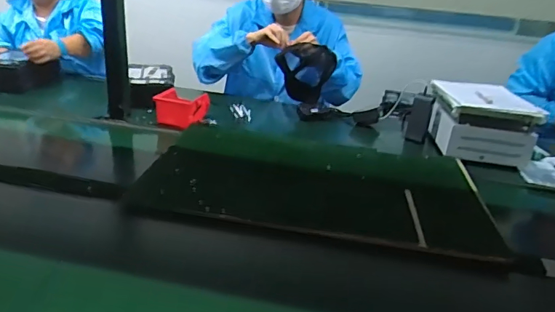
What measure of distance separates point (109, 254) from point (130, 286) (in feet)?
1.72

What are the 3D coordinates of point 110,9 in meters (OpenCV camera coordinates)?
(-0.393, -0.343, 0.993)

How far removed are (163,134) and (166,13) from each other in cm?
63.5

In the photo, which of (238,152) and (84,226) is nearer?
(238,152)

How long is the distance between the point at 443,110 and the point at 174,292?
33.27 inches

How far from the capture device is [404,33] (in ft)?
7.58

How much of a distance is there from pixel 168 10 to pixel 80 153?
64.3 centimetres

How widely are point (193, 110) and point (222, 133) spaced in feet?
0.40

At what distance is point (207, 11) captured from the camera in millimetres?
1623

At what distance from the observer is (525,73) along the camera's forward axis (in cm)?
151.6

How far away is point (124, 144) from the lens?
1.16 meters

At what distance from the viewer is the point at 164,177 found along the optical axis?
84.0cm

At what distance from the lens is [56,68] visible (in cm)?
141.4

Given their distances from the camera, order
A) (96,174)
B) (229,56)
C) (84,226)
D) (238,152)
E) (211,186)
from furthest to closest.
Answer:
1. (96,174)
2. (229,56)
3. (84,226)
4. (238,152)
5. (211,186)

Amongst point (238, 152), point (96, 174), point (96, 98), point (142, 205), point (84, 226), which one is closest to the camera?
point (142, 205)

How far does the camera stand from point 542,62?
4.826 feet

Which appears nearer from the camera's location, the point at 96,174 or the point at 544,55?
the point at 544,55

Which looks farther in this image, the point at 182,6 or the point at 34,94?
the point at 182,6

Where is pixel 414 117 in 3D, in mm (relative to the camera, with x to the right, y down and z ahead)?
(380, -107, 1199)

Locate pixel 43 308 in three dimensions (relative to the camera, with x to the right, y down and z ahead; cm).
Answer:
(-31.5, 20.4, 57.2)

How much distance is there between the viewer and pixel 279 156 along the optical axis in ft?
3.31

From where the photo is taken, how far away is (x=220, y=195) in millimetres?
876

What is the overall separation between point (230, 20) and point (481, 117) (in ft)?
2.82
